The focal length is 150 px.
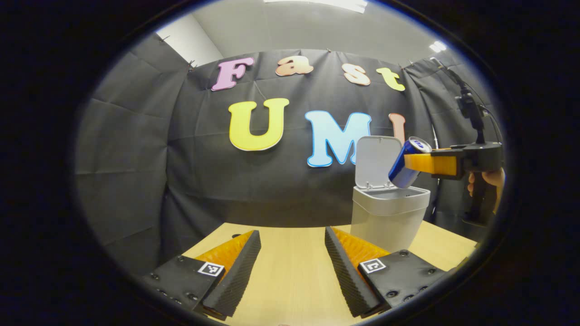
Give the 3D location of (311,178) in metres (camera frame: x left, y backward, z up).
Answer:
(-0.115, -0.750, -0.068)

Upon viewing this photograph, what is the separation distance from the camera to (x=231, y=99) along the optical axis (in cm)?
78.8

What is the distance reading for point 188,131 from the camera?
2.579ft

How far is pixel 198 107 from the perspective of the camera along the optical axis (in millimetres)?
794

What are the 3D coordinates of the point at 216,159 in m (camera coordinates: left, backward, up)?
(0.428, -0.772, 0.054)

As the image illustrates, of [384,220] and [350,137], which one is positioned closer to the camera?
[384,220]

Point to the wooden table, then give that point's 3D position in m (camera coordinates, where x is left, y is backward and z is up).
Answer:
[290, 271], at (-0.004, -0.372, -0.403)

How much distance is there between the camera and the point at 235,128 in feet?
2.532

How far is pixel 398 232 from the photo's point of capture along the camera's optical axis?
0.925 feet

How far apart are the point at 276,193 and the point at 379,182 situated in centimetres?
50.7

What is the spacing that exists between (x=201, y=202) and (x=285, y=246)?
24.06 inches

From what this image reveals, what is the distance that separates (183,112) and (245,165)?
0.718 meters

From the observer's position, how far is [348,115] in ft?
2.563

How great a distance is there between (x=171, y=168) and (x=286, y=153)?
32.49 inches

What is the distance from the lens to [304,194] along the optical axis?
2.465ft

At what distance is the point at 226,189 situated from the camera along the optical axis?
0.771 meters

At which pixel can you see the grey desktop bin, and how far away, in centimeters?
(388, 218), 29.6 centimeters

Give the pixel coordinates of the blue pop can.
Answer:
(398, 171)
